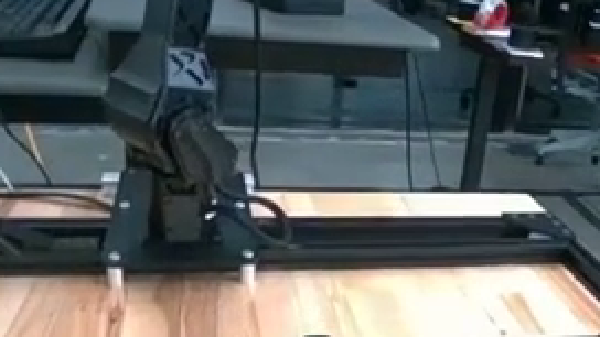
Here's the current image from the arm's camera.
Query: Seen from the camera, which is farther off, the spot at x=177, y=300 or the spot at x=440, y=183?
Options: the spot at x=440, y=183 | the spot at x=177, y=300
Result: the spot at x=440, y=183
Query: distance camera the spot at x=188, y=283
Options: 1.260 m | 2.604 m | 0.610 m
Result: 0.610 m
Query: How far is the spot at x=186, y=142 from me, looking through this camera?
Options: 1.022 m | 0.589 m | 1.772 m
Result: 0.589 m
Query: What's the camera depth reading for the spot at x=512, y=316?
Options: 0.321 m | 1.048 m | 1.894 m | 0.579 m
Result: 0.579 m
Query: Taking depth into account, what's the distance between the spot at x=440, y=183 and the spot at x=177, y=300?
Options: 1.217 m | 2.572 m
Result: 2.572 m
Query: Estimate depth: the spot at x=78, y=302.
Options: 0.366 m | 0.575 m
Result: 0.575 m
